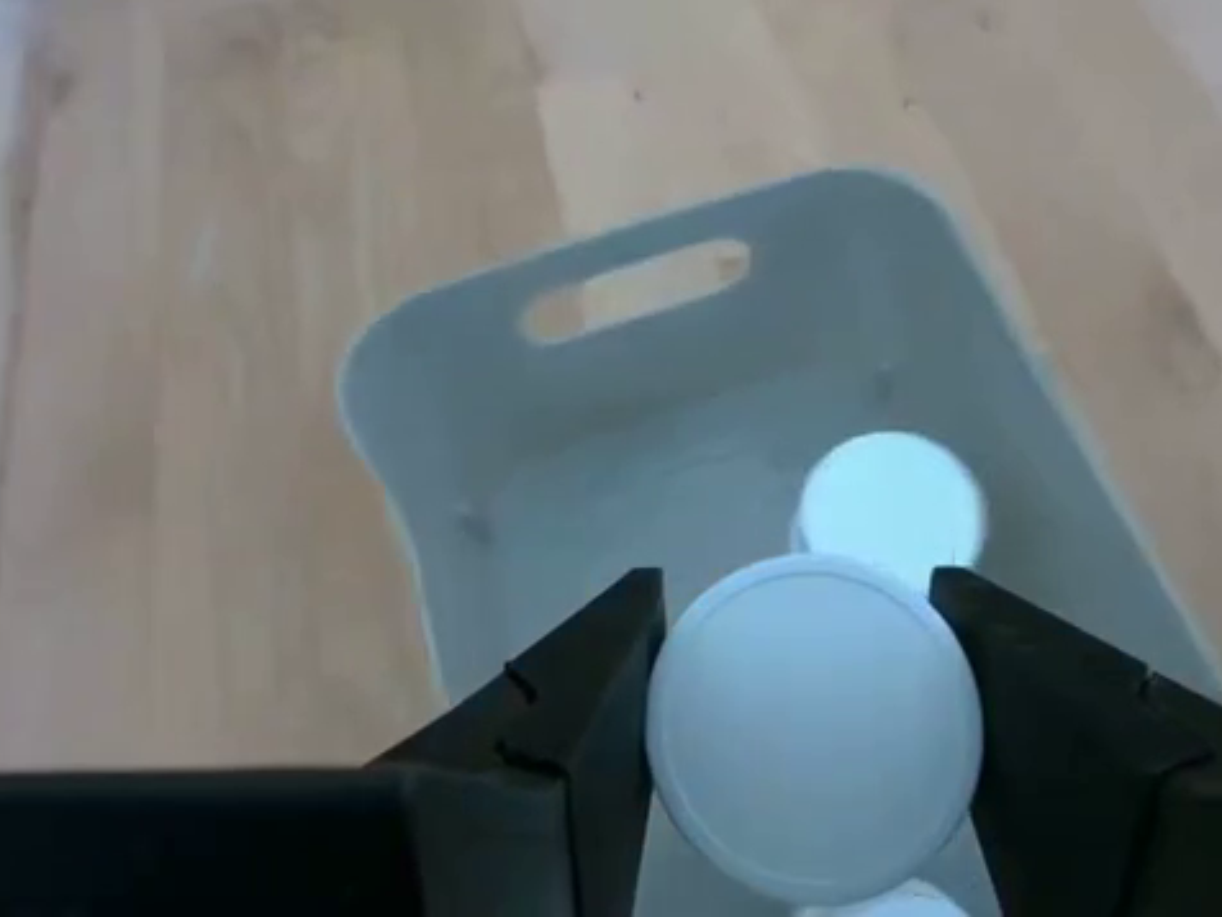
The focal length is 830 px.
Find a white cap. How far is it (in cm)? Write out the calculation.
Location: (815, 715)
Edges: (648, 729), (979, 729)
Span in the image = 979 - 648 = 331 px
True span: about 3.4 cm
Depth = focal length * true span / span in the image = 830 * 3.4 / 331 = 8.5 cm
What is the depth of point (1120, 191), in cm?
27.8
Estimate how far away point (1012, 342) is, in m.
0.175
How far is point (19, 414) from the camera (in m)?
0.264
